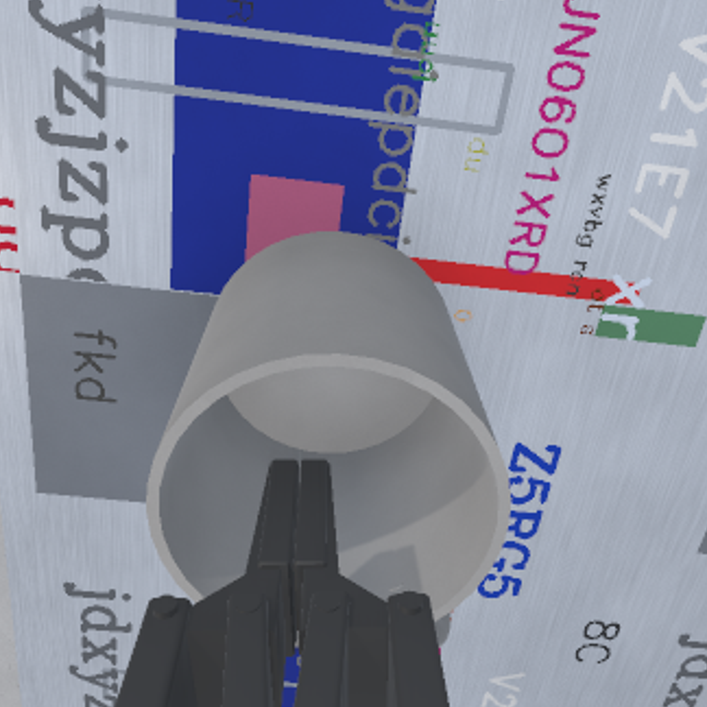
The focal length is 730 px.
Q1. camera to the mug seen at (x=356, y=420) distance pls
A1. 27.3 cm

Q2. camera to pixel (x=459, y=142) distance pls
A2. 23.6 cm

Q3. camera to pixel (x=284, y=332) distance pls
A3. 17.3 cm

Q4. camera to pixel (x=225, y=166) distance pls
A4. 23.7 cm

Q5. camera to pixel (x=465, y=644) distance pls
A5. 32.9 cm

